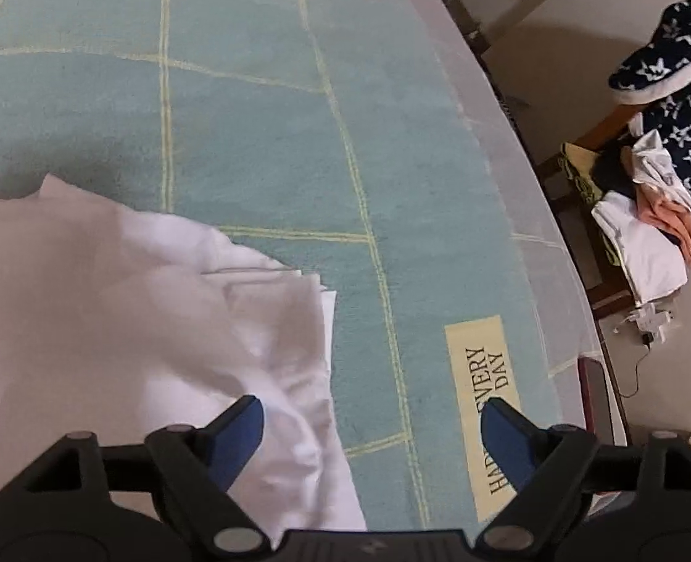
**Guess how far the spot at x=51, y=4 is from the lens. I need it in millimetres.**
about 283 millimetres

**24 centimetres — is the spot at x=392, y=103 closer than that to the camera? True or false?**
false

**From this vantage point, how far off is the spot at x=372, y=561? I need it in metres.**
about 0.057 metres

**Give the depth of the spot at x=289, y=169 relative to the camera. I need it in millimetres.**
about 350 millimetres

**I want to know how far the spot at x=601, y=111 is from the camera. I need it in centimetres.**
about 126.4 centimetres

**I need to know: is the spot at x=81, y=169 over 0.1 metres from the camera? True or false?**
true

